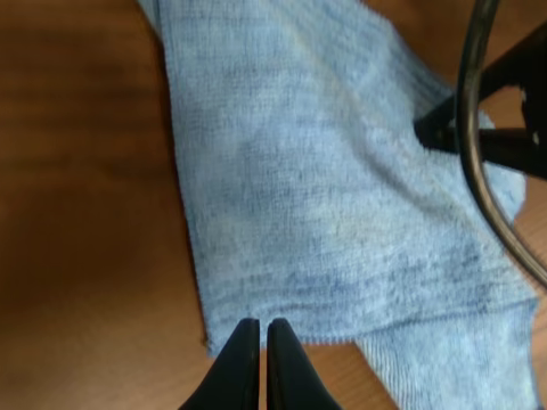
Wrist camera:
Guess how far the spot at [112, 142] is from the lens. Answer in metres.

0.145m

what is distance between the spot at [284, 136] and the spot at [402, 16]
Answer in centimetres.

14.2cm

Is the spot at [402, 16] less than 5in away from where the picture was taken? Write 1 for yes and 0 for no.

0

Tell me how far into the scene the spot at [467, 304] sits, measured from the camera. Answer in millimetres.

201mm

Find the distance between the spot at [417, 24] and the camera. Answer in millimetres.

244mm

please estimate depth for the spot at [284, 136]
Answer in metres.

0.162m

